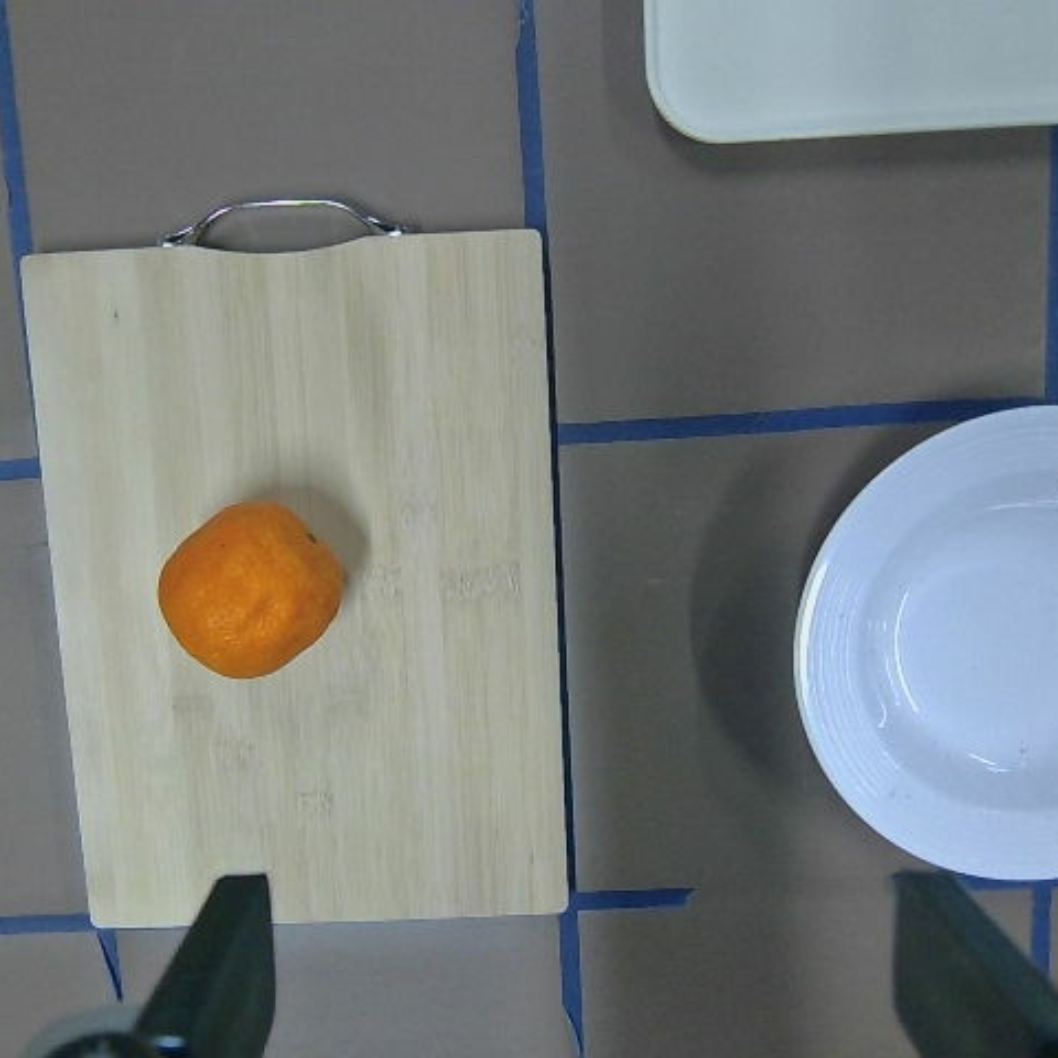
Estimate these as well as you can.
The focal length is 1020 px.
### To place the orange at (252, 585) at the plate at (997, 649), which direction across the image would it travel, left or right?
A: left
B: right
B

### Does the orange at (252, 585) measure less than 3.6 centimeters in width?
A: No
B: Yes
A

